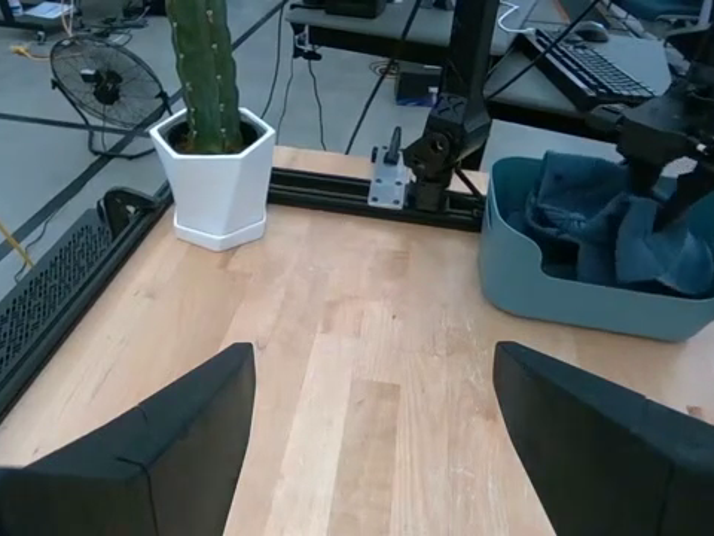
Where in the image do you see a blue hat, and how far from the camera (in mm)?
(655, 246), 513 mm

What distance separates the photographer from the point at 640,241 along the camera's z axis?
0.511 meters

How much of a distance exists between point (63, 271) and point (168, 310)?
0.155 meters

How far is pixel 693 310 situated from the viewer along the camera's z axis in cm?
50.9

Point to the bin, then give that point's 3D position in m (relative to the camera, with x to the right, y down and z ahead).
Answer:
(588,305), at (0.243, 0.040, 0.523)

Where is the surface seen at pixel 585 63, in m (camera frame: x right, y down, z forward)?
(0.476, -0.428, 1.041)

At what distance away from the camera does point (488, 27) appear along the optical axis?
538 millimetres

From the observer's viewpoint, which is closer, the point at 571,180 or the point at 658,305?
the point at 658,305

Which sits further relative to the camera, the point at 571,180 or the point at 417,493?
the point at 571,180

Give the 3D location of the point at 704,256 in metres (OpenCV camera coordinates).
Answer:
(0.386, -0.012, 0.559)

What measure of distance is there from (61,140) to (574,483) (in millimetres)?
3130

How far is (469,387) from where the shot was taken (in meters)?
0.487

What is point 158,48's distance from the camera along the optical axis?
368.4 cm

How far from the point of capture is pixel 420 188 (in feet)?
2.228

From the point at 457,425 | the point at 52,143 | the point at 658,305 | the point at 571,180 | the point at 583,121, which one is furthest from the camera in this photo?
the point at 52,143

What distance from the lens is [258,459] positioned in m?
0.405

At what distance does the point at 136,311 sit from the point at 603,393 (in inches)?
20.58

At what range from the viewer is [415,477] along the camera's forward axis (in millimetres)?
409

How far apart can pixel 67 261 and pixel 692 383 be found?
72.3 cm
